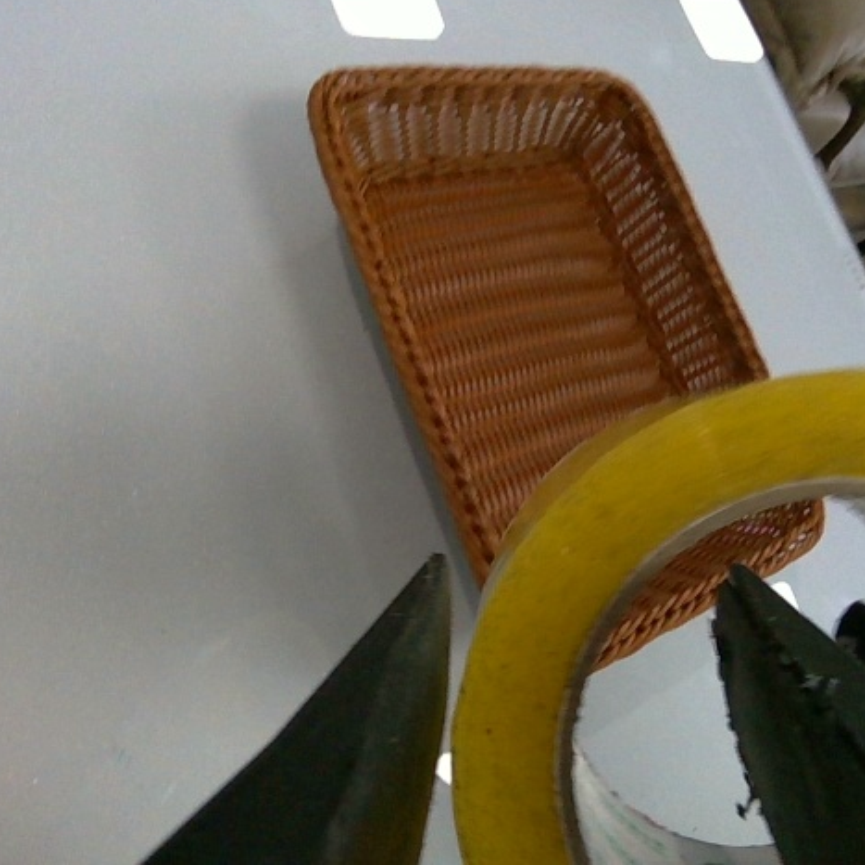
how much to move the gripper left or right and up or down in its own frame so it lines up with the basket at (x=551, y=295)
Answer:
1.5 centimeters to the right and 9.7 centimeters down
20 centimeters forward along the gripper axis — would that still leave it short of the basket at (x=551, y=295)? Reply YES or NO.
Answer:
YES
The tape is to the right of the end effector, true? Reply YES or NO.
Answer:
YES
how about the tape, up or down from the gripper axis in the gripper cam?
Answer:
up
